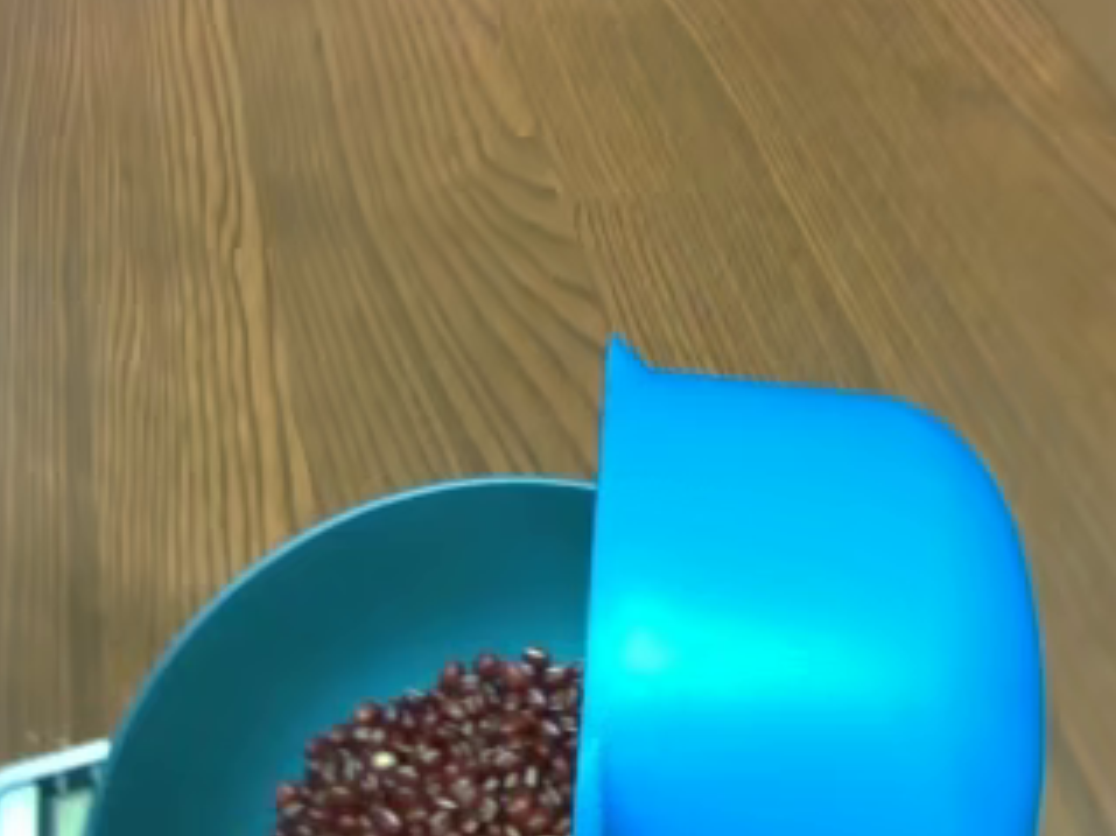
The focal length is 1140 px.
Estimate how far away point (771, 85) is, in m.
0.515
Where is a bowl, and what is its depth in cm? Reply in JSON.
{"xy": [428, 578], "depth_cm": 29.2}
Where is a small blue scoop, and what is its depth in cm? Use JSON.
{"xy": [809, 715], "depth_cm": 9.4}
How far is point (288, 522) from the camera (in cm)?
38.9
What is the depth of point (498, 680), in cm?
30.5
